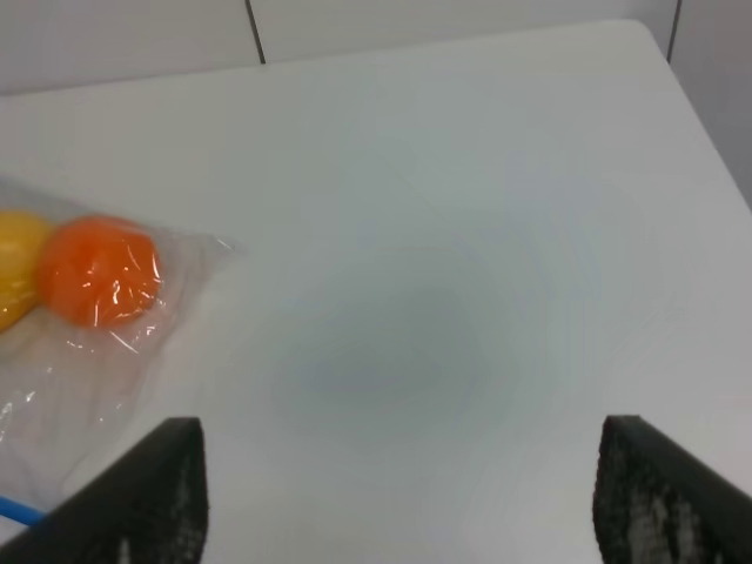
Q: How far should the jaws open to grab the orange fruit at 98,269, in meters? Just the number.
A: 0.082
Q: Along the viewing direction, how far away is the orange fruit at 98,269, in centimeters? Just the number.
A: 48.2
